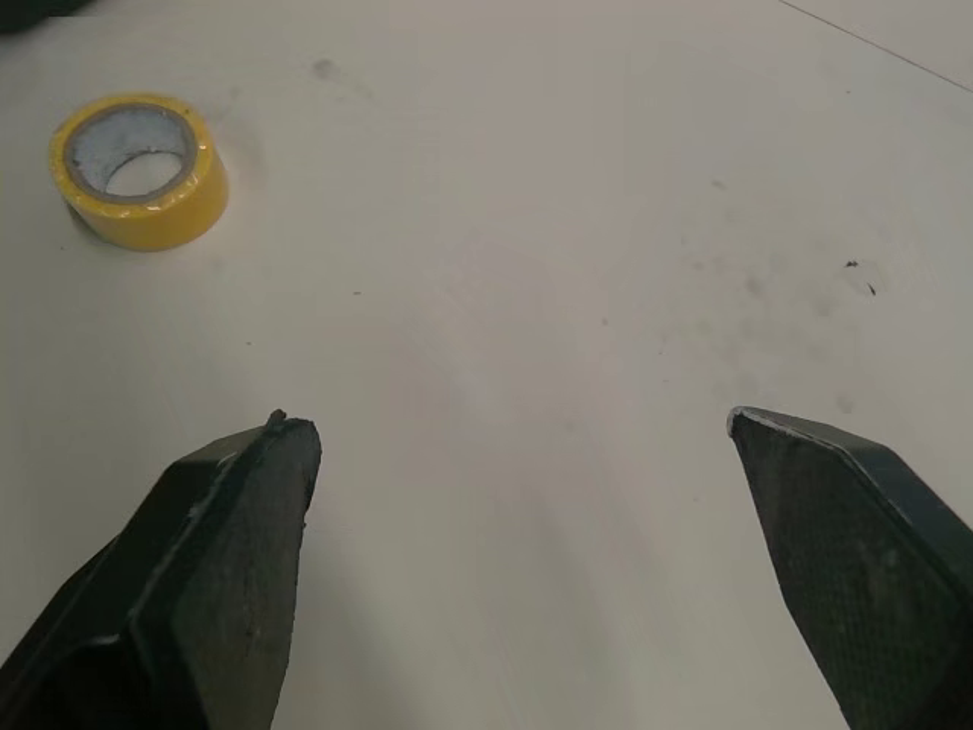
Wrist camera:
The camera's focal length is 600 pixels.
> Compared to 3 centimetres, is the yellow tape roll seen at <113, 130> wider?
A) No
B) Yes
B)
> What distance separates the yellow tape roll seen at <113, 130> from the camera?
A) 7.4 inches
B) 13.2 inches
A)
